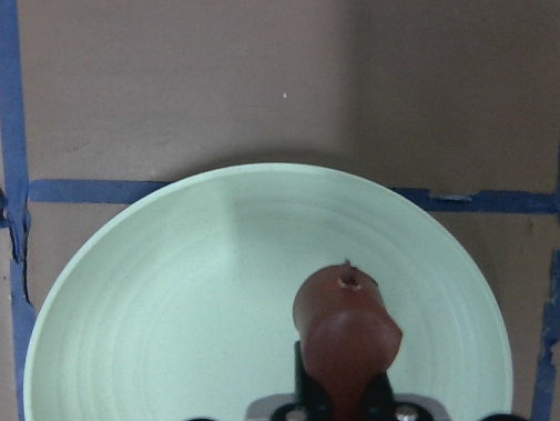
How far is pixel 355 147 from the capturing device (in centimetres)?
22.0

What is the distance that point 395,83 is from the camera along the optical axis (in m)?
0.215

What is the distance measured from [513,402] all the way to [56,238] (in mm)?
224

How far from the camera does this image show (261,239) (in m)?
0.221

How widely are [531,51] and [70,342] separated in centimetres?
22.9

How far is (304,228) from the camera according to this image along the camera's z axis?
0.220 meters

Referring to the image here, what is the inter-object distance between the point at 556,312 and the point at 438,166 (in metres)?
0.090

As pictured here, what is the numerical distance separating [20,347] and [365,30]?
205 millimetres

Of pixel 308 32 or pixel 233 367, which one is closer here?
pixel 308 32

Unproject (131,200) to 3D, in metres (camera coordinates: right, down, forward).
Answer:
(-0.064, -0.004, 0.223)

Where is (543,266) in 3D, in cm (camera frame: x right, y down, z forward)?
(12.0, 2.5, 23.2)

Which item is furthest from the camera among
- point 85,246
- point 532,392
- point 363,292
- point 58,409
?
point 532,392

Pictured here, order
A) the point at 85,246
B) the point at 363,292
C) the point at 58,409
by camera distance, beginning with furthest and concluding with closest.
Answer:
the point at 58,409 > the point at 85,246 > the point at 363,292

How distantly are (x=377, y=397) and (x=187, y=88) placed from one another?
0.145 meters

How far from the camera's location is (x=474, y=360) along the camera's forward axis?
0.223 metres

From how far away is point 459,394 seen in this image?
229 mm

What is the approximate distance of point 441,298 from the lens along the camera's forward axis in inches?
8.68

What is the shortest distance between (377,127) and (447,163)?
35mm

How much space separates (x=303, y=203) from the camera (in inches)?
8.41

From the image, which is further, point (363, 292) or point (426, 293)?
point (426, 293)

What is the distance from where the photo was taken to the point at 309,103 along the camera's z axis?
0.216m

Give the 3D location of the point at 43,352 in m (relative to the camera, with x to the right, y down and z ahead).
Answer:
(-0.093, 0.056, 0.208)
